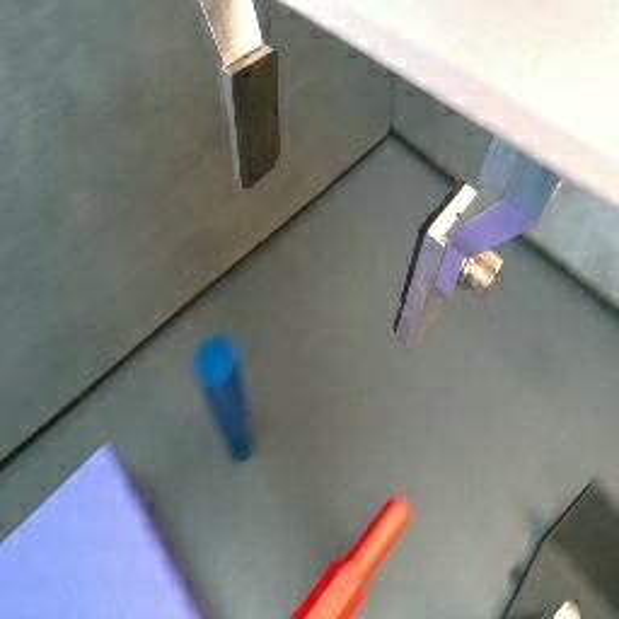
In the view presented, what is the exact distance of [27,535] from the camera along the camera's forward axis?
0.193m

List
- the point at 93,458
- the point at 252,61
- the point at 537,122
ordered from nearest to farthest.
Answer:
1. the point at 537,122
2. the point at 252,61
3. the point at 93,458

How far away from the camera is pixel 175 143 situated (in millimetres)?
301

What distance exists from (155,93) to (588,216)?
0.371m

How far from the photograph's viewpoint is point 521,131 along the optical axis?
64mm

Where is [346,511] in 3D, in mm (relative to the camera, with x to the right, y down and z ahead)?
(30, 100, 253)

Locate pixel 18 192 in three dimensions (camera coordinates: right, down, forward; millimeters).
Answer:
(-190, -60, 250)

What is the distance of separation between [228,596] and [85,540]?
0.087 meters

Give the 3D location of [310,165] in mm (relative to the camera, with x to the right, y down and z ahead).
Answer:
(8, -107, 369)

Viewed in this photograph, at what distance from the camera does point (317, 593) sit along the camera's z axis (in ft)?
0.711

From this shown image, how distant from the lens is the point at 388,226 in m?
0.368

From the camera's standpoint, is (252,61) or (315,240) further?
(315,240)

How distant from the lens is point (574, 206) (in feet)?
1.093

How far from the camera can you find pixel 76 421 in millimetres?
278

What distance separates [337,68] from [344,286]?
0.168 m

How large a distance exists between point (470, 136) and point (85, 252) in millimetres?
357

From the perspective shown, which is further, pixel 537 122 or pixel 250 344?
pixel 250 344

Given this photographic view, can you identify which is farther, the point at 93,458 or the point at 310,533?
the point at 310,533

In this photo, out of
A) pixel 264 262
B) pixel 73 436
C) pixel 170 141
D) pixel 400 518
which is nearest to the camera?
pixel 400 518

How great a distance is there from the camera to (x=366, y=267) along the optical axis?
345 mm

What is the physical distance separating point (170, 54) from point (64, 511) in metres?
0.251

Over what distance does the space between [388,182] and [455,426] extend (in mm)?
204

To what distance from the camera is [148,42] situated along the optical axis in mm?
285
